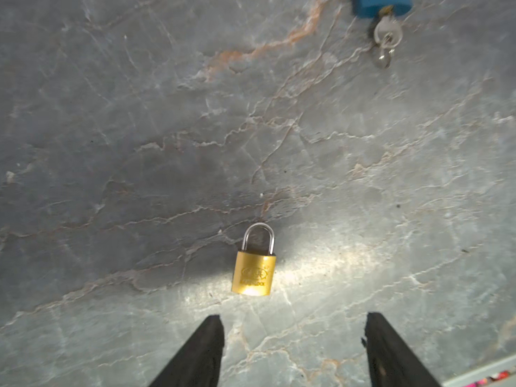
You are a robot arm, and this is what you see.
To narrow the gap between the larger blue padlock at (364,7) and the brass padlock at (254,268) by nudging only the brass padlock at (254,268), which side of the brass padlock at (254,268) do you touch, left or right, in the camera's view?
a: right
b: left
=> b
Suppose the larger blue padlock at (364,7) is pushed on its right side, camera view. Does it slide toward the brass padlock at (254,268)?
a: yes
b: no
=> a
